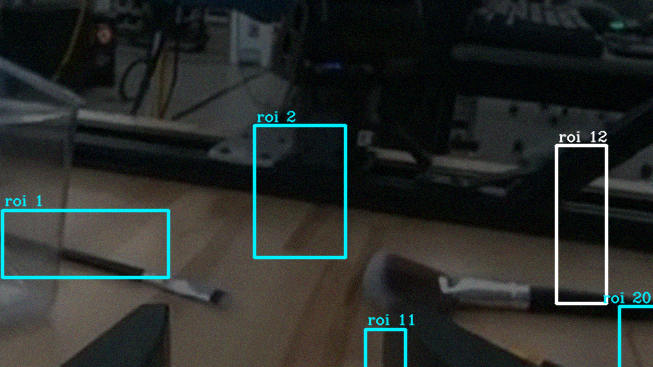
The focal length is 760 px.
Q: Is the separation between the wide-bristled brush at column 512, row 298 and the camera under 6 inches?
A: no
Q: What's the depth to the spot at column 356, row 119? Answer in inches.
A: 21.1
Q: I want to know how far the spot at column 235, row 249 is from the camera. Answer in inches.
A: 17.1
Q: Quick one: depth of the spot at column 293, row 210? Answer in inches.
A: 20.3
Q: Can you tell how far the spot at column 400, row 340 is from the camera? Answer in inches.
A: 4.0
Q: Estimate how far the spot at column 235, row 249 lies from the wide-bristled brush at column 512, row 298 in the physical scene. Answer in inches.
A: 6.0
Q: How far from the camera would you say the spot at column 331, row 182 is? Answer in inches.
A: 20.8
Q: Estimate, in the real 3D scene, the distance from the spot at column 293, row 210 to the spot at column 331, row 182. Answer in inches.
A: 1.3
